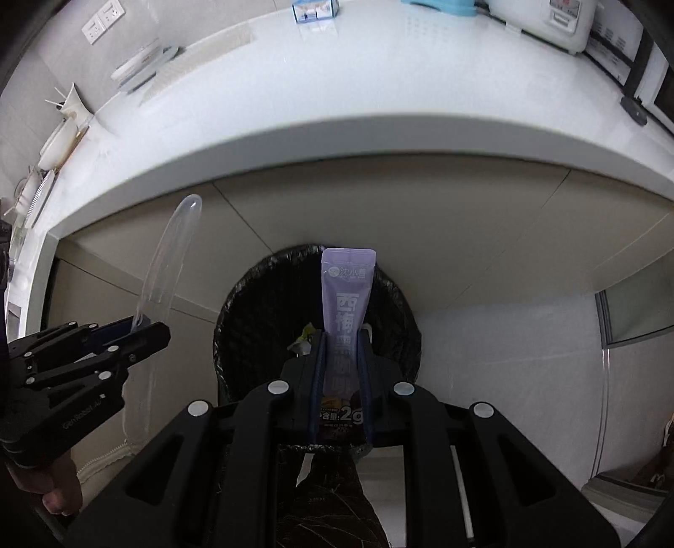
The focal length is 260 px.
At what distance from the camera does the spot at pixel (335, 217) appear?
31.0 centimetres from the camera.
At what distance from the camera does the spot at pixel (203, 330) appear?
80.9 centimetres from the camera.
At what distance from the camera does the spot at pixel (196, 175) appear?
19.7 centimetres from the camera.
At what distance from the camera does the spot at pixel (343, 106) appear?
15.7 centimetres from the camera.
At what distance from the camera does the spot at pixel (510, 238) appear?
34.2 centimetres from the camera.
